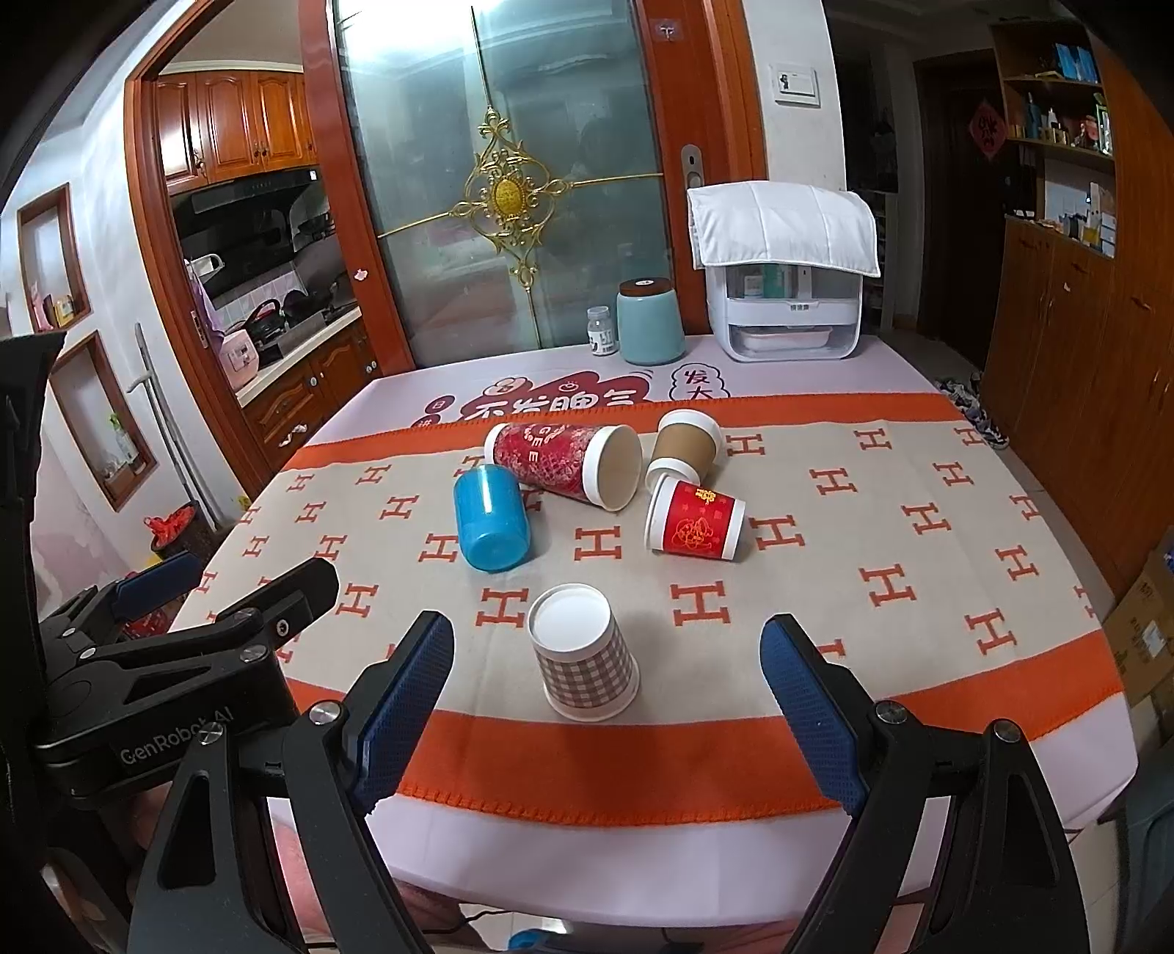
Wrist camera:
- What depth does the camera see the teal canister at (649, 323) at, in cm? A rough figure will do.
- ~70 cm
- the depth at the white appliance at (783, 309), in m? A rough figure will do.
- ~0.63 m
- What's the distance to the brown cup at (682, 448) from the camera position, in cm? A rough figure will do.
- ~45 cm
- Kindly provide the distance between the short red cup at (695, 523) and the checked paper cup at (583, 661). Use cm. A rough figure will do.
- ~16 cm
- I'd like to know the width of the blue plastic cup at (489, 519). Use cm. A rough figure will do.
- ~7 cm
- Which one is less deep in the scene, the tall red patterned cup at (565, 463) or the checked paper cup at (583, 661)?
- the checked paper cup
